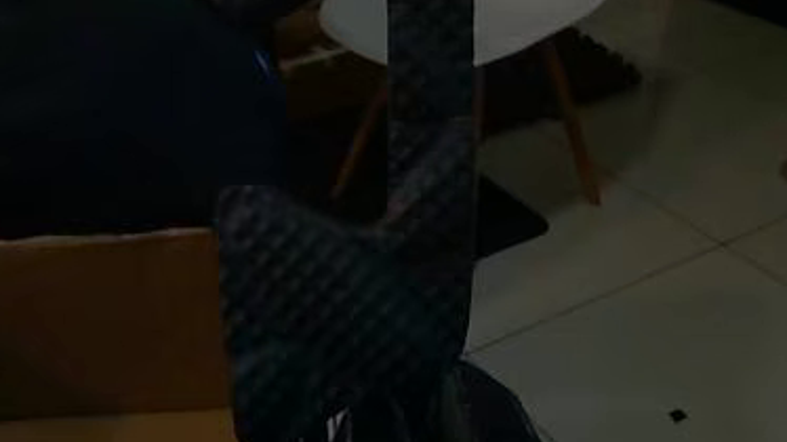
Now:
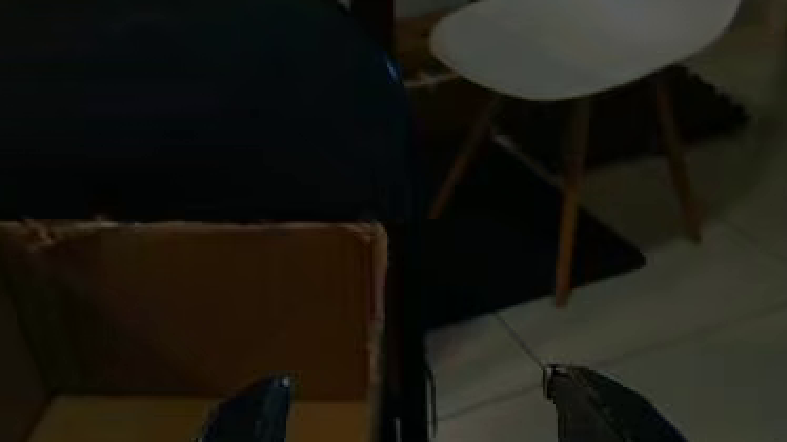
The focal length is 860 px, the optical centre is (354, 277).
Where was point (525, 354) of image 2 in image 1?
hidden
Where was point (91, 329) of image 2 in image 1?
out of view
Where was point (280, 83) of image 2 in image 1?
[146, 81]
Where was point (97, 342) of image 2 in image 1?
out of view
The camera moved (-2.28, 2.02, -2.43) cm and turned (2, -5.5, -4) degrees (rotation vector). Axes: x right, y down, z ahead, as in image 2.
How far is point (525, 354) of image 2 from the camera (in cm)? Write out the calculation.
In image 1: hidden, so can't triangulate
Depth by eye ≈ 136.5 cm
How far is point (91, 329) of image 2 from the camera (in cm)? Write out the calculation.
In image 1: out of view, so can't triangulate
Depth by eye ≈ 67.5 cm
